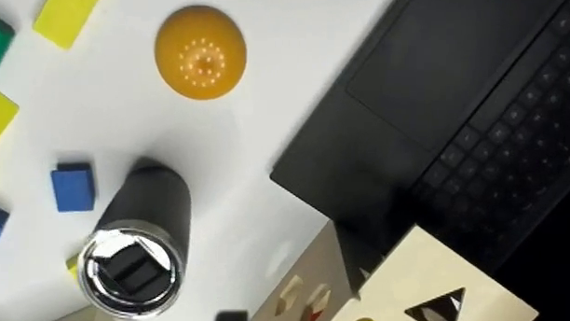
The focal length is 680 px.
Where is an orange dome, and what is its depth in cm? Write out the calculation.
Location: (199, 38)
Endpoints: (200, 6), (200, 99)
Span in the image = 99 − 6 = 93 px
Real span ≈ 6.9 cm
Distance from the camera = focal length × real span ÷ span in the image = 680 × 6.9 ÷ 93 = 50.5 cm
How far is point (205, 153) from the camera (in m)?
0.574
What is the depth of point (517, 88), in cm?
55.6
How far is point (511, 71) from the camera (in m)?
0.551
